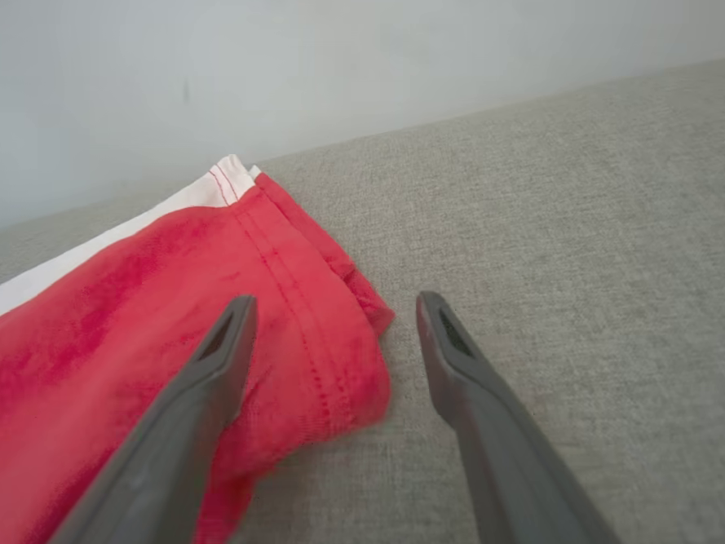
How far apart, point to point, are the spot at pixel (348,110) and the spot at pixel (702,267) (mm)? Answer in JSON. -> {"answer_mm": 299}
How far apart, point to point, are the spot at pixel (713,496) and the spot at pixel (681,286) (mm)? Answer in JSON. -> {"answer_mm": 60}
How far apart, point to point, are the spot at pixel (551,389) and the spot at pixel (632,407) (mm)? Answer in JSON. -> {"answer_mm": 19}
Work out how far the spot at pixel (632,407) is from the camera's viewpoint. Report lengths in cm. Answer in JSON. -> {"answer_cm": 9.9}
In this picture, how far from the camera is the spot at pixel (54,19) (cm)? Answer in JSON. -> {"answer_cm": 30.7}
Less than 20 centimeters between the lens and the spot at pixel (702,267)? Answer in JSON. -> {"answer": true}
